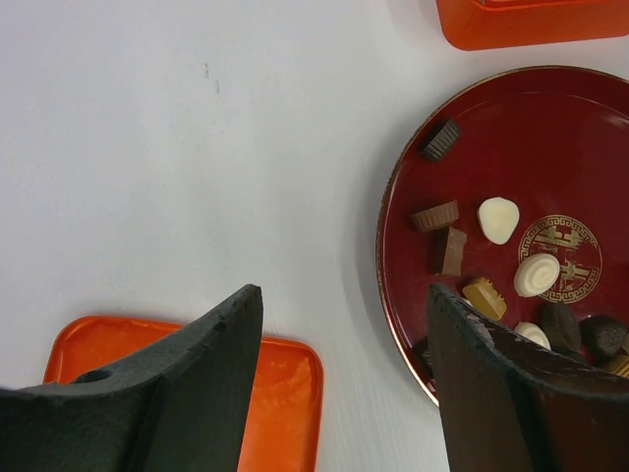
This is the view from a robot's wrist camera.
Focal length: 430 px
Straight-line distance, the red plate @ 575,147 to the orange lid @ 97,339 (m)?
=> approx. 0.396 meters
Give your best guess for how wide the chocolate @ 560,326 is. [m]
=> approx. 0.025 meters
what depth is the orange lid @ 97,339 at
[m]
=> approx. 0.296 meters
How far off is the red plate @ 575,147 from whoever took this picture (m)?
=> approx. 0.350 meters
